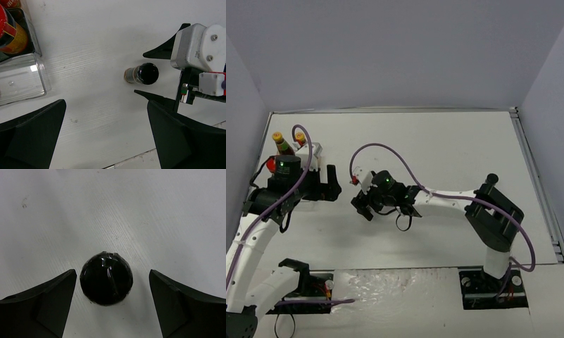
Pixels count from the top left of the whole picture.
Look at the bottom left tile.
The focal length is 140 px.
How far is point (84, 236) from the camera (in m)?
0.212
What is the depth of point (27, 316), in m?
0.068
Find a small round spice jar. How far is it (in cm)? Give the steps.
Pixel: (106, 278)
Endpoints: (88, 260), (125, 297)
Span in pixels = √((125 - 88)² + (297 - 260)²) = 52 px
True span ≈ 3.9 cm
Distance = focal length × true span / span in pixels = 140 × 3.9 / 52 = 10.5 cm
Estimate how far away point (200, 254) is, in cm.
20.6
